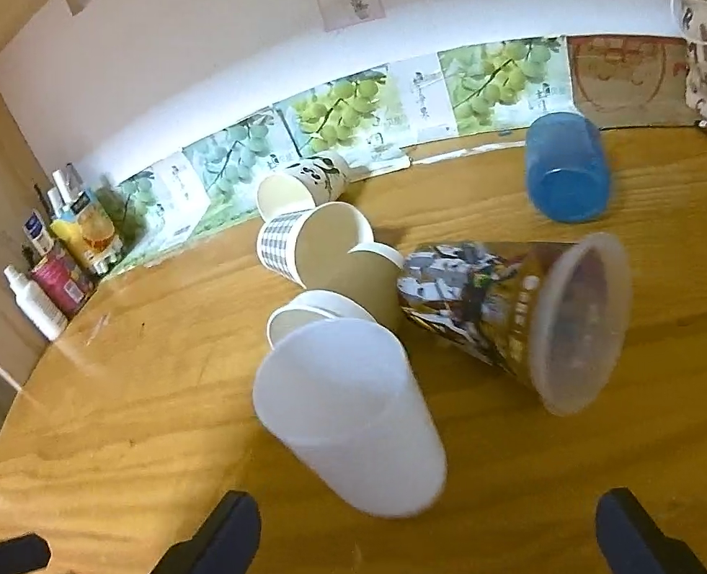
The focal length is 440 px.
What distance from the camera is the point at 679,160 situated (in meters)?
0.34

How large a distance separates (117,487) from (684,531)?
1.205 ft

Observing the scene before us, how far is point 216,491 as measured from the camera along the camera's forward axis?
0.810ft

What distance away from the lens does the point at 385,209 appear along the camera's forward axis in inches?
16.50

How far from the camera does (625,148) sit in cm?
37.7

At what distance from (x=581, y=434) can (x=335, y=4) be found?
502 mm

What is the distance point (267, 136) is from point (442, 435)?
1.550 feet

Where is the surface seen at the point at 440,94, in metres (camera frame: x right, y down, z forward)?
(0.096, -0.241, 0.507)

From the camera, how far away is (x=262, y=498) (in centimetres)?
23.1

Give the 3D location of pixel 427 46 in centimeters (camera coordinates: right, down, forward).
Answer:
(7.2, -28.9, 46.8)

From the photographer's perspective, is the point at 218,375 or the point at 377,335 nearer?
the point at 377,335

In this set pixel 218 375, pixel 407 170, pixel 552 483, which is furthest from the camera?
pixel 407 170

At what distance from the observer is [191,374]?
13.55 inches

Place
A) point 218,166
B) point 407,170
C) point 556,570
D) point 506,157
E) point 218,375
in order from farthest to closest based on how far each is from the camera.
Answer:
point 218,166 → point 407,170 → point 506,157 → point 218,375 → point 556,570

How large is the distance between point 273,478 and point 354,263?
135mm

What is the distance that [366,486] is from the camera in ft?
0.54

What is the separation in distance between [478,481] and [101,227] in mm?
636

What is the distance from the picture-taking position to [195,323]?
1.309ft

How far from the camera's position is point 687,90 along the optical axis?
1.358 ft

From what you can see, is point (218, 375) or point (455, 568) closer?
point (455, 568)

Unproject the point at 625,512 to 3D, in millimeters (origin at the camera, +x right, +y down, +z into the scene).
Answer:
(61, 49, 77)

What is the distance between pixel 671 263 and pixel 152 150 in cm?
63.8

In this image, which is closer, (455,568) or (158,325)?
(455,568)
